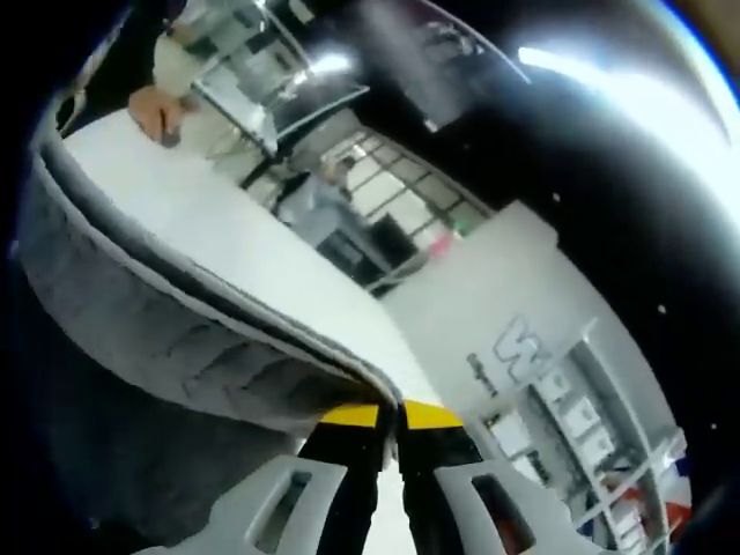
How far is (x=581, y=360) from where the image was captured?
1.74 m

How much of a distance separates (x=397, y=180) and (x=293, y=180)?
2.37 m

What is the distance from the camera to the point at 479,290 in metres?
2.65

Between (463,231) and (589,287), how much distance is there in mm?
2097

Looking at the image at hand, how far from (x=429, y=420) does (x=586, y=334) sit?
2182mm

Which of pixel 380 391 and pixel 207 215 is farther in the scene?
pixel 207 215

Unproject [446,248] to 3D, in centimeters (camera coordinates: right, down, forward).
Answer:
(75.1, -49.5, 292.8)

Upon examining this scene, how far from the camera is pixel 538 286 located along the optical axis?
2399 mm

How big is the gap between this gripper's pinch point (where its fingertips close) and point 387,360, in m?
0.57

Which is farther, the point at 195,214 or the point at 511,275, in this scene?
the point at 511,275

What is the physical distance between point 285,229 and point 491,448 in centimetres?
210.6

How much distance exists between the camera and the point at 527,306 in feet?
7.83

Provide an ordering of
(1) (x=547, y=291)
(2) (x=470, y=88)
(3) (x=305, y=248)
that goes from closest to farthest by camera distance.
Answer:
(2) (x=470, y=88), (3) (x=305, y=248), (1) (x=547, y=291)

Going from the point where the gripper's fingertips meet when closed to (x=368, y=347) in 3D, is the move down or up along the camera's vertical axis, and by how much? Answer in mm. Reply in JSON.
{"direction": "down", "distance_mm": 95}

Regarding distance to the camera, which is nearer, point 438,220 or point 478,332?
point 478,332

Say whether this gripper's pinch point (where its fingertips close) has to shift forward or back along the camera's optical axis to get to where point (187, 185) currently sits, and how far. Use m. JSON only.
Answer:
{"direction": "forward", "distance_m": 0.161}

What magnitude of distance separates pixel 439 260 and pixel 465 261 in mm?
312

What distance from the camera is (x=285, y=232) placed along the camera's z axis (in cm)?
59.2

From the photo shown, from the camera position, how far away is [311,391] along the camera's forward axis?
0.10 meters

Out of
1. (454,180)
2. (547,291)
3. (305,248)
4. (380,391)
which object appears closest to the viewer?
(380,391)

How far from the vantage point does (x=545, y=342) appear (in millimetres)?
2181

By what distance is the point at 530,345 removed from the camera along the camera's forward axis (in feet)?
7.38

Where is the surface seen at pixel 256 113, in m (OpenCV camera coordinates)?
(-0.364, -0.490, 0.486)

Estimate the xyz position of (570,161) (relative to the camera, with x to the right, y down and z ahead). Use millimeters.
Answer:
(1797, -1237, 1637)

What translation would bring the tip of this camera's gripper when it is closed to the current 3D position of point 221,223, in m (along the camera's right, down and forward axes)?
(-0.294, -0.166, 0.214)

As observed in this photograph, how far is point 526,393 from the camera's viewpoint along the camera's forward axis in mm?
2056

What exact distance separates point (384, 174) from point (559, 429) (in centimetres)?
514.3
